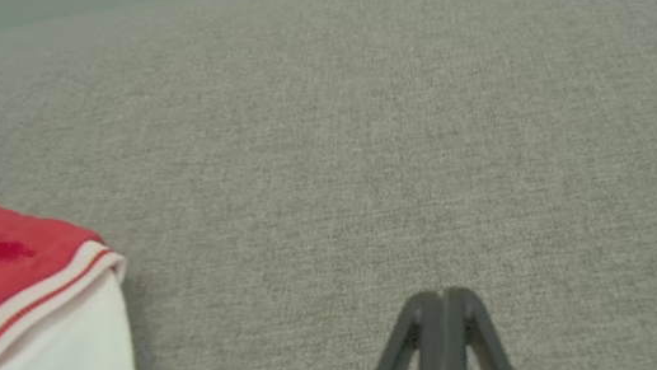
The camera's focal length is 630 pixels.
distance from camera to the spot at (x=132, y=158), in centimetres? About 22 centimetres
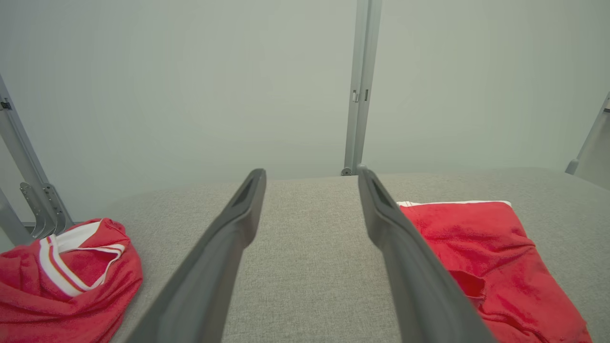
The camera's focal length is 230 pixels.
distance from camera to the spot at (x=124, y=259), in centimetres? About 25 centimetres
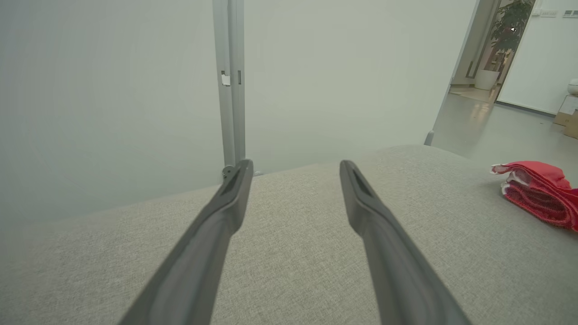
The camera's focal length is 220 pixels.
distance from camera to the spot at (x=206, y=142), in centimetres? About 59 centimetres
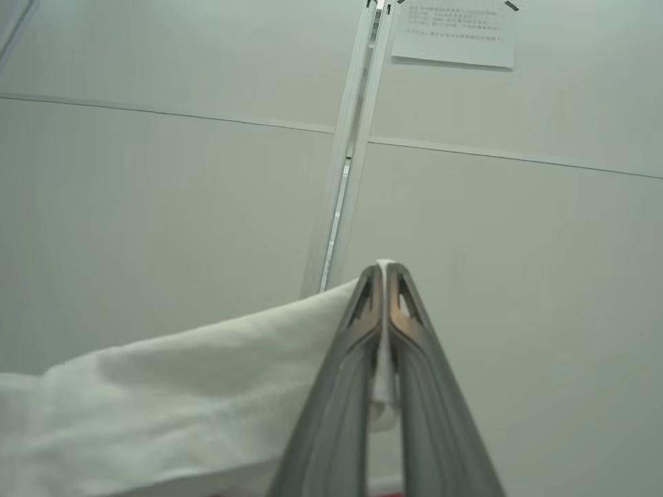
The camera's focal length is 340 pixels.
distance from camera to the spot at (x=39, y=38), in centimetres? About 106 centimetres
